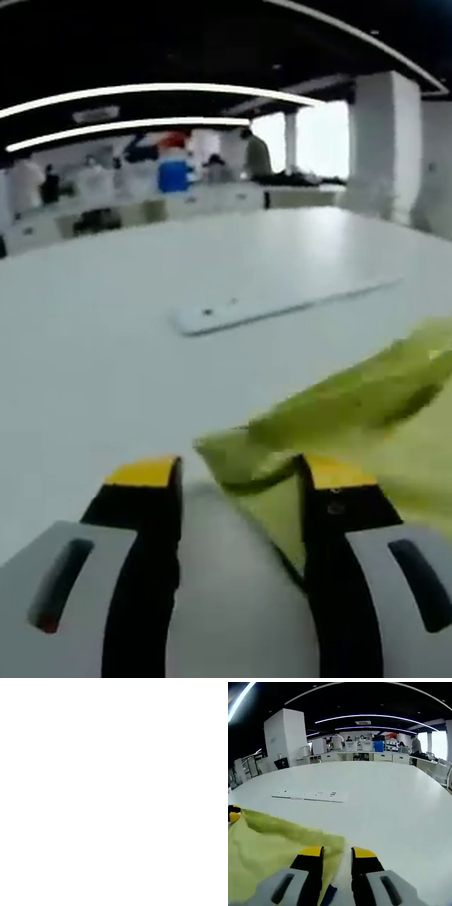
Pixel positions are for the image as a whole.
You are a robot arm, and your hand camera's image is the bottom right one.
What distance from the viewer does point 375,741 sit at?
184.6 cm

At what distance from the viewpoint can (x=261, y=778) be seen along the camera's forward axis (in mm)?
803

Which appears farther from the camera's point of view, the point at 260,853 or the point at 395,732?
the point at 395,732

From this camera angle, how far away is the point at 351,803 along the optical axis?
8.96 inches

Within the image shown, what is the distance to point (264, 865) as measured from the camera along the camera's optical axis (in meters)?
0.085

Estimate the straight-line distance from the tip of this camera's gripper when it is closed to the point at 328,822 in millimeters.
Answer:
62

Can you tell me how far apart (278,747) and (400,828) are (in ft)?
10.281

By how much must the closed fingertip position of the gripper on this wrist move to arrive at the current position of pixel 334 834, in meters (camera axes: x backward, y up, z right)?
(-0.025, -0.001, -0.013)

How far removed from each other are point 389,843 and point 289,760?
2.827 meters

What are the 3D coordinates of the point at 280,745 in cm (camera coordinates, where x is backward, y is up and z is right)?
(-216.0, 141.9, -162.9)

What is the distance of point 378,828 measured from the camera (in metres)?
0.151

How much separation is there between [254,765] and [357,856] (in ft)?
22.540

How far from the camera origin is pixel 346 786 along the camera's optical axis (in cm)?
32.0

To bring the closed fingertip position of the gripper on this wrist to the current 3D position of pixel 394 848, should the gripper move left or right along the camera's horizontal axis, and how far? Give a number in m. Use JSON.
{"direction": "right", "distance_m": 0.075}

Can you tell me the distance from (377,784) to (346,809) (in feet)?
0.546

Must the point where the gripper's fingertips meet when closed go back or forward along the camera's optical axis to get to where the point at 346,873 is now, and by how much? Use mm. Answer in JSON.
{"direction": "back", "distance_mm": 34}

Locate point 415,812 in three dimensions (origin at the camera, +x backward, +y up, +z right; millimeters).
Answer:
(-168, -38, 168)

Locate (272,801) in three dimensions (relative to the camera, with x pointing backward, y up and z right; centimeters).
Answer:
(-28.9, -2.2, -23.8)

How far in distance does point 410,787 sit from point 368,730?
6.496 metres

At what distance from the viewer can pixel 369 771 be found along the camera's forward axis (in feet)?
1.536

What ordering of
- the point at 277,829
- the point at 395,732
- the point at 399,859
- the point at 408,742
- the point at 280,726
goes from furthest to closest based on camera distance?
the point at 395,732 > the point at 408,742 > the point at 280,726 > the point at 277,829 > the point at 399,859

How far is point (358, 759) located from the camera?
4.335m

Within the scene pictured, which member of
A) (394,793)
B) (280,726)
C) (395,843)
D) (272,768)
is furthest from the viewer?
(272,768)

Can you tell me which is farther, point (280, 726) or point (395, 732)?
point (395, 732)

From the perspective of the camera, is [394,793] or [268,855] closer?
[268,855]

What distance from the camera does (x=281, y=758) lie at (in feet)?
7.103

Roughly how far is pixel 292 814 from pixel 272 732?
3226mm
